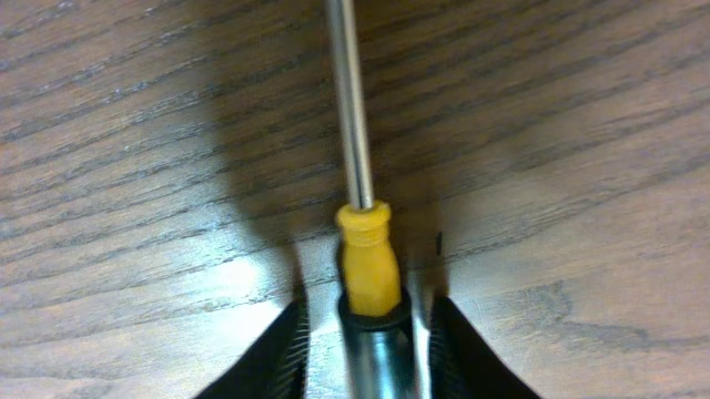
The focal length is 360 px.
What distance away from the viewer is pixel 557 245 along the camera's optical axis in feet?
0.285

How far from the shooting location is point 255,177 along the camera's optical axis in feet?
0.259

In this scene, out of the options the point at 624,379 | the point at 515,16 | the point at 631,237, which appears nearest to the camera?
the point at 515,16

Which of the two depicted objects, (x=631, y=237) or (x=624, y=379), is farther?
(x=624, y=379)

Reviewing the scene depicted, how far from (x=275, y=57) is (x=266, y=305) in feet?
0.203

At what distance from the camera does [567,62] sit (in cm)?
6.9

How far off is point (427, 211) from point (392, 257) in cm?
1.4

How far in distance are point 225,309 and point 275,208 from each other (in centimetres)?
3.4

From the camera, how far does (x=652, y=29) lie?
6.6 cm

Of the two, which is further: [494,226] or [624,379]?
[624,379]

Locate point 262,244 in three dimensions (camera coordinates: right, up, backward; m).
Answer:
(-0.021, -0.011, -0.086)

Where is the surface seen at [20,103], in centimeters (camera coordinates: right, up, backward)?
(-6.6, 1.9, -7.1)

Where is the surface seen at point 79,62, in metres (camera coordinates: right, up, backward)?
(-0.052, 0.026, -0.068)

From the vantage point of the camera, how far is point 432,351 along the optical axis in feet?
0.320

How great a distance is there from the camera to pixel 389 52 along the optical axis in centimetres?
6.8

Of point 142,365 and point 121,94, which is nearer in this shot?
point 121,94

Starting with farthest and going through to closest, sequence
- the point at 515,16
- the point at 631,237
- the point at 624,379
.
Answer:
1. the point at 624,379
2. the point at 631,237
3. the point at 515,16

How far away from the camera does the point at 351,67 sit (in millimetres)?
68

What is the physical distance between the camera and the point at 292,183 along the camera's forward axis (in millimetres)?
79

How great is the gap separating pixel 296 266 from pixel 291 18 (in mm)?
55

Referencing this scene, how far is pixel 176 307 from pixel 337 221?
51mm

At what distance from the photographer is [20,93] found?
0.232 feet
